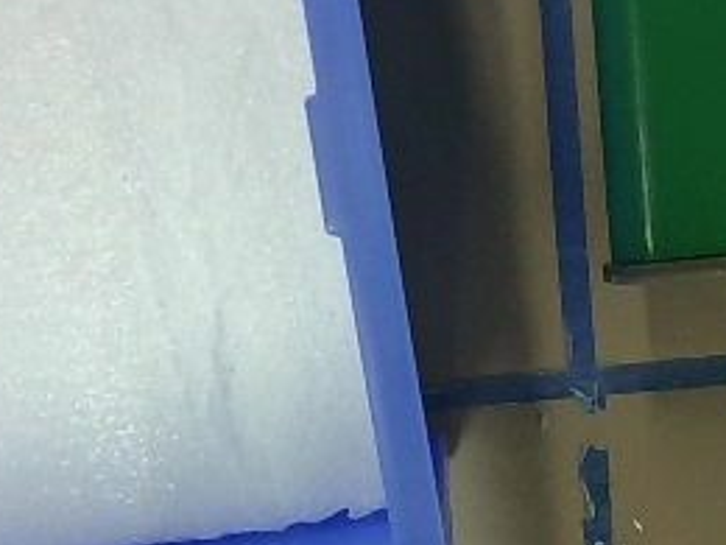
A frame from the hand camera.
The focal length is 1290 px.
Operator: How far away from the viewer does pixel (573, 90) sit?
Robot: Approximately 16.3 in
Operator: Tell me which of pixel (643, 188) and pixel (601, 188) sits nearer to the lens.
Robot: Pixel (643, 188)
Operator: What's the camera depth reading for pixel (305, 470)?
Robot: Approximately 15.5 in
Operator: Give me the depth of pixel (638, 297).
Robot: Approximately 16.4 in
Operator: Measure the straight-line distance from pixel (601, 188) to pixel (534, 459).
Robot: Approximately 3.6 in
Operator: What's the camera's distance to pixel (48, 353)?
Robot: Approximately 15.6 in
